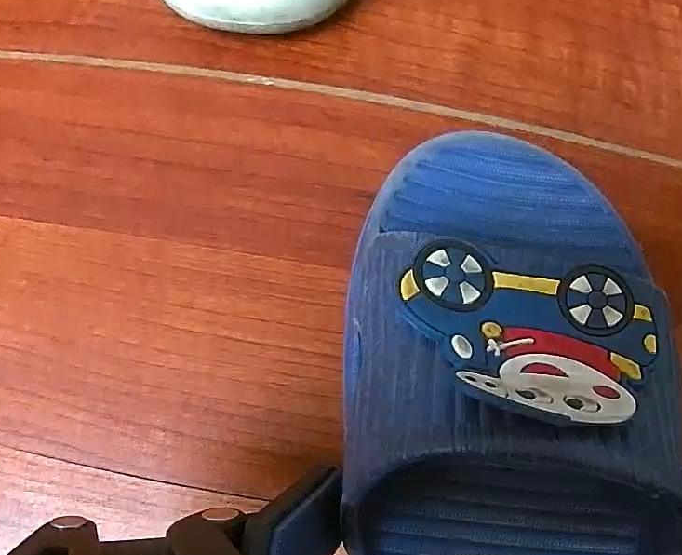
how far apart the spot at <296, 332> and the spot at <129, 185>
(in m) 0.068m
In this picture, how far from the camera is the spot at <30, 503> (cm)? 17.4cm
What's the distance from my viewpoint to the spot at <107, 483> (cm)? 17.7cm
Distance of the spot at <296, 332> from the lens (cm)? 19.0cm
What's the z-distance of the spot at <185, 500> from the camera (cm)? 17.6cm
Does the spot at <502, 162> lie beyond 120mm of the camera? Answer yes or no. yes
